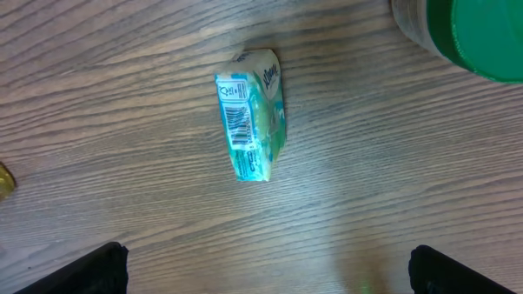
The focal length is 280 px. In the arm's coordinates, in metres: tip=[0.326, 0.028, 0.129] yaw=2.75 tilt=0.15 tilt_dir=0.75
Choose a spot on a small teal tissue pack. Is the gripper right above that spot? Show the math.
Small teal tissue pack: at (252, 116)
Where the gripper would land: (288, 104)
Error right in the picture ≈ -0.019 m
Error up in the picture ≈ 0.013 m (as if seen from straight overhead; perspective puts the point's pixel below the landing spot)
Picture right, in the arm's axes = (cos(yaw), sin(yaw)) = (cos(2.75), sin(2.75)) = (-0.924, 0.382)
Picture up, in the arm's axes = (-sin(yaw), cos(yaw)) = (-0.382, -0.924)
Move = error right × picture right + error up × picture up = -0.019 × (-0.924, 0.382) + 0.013 × (-0.382, -0.924) = (0.013, -0.019) m
Goal = tip + move = (0.326, 0.028) + (0.013, -0.019) = (0.339, 0.009) m
Distance to move = √(0.013² + (-0.019)²) = 0.023 m
Lined up (within 0.02 m)? 0.023 ≥ 0.02, so no
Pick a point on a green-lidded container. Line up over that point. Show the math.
Green-lidded container: at (486, 35)
Where the gripper would land: (288, 104)
Error right in the picture ≈ 0.073 m
Error up in the picture ≈ 0.062 m
Picture right, in the arm's axes = (cos(yaw), sin(yaw)) = (cos(2.75), sin(2.75)) = (-0.924, 0.382)
Picture up, in the arm's axes = (-sin(yaw), cos(yaw)) = (-0.382, -0.924)
Move = error right × picture right + error up × picture up = 0.073 × (-0.924, 0.382) + 0.062 × (-0.382, -0.924) = (-0.091, -0.029) m
Goal = tip + move = (0.326, 0.028) + (-0.091, -0.029) = (0.235, -0.001) m
Distance to move = √((-0.091)² + (-0.029)²) = 0.096 m
Lined up already (within 0.02 m)? 0.096 ≥ 0.02, so no
